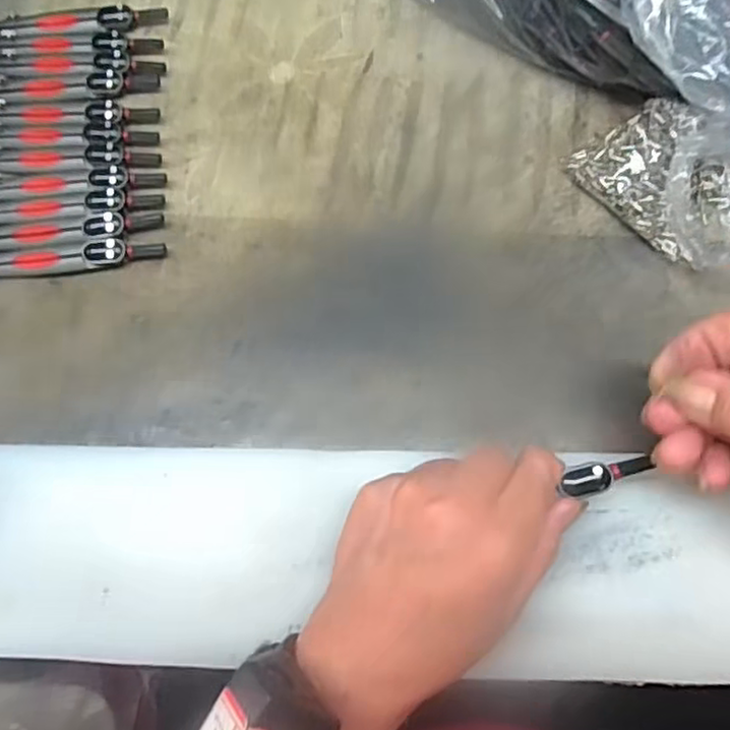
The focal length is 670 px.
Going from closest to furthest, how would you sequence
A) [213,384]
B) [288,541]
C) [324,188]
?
[288,541] → [213,384] → [324,188]

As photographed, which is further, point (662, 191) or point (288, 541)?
point (662, 191)

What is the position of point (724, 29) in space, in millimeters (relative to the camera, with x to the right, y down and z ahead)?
(164, -154, 307)

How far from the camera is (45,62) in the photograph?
38.4cm

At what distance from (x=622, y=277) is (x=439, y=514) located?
175mm

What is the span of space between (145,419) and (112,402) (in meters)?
0.021

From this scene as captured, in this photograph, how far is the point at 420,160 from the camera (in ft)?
1.226

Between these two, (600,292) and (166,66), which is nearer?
(600,292)

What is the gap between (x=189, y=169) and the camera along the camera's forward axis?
0.371 meters

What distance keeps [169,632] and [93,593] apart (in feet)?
0.127

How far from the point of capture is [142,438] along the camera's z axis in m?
0.324

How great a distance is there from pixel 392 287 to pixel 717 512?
180 mm

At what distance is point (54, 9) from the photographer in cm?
39.9

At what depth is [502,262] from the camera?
0.354 m

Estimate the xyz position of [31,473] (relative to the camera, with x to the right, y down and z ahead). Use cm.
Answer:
(-15.8, 5.1, 30.9)

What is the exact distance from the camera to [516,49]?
0.379 meters

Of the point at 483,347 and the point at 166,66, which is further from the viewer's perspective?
the point at 166,66

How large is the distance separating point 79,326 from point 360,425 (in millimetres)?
158

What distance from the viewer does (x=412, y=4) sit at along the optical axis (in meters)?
0.405

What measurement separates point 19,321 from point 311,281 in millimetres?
156

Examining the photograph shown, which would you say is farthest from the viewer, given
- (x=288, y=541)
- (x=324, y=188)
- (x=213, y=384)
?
(x=324, y=188)

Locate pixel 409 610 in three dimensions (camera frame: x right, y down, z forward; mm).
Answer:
(16, 90, 252)

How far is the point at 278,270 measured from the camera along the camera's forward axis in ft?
1.162
